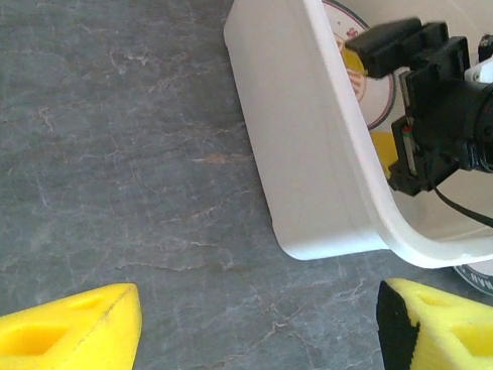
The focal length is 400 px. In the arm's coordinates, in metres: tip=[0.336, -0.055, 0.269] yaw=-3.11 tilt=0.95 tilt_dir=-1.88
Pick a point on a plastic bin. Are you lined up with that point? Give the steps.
Plastic bin: pixel (298, 113)
Where the gripper would land if lowered straight down: (126, 322)
Error right in the picture ≈ 0.099 m
Error up in the picture ≈ 0.147 m
Picture right, in the arm's axes = (cos(yaw), sin(yaw)) = (cos(-3.11), sin(-3.11)) = (-1.000, -0.032)
Picture up, in the arm's axes = (-sin(yaw), cos(yaw)) = (0.032, -1.000)
Move = error right · picture right + error up · picture up = 0.099 · (-1.000, -0.032) + 0.147 · (0.032, -1.000) = (-0.094, -0.150) m
Goal = tip + move = (0.336, -0.055) + (-0.094, -0.150) = (0.242, -0.205) m
Distance to move = √((-0.094)² + (-0.150)²) = 0.177 m
Lined up (within 0.02 m)? 0.177 ≥ 0.02, so no
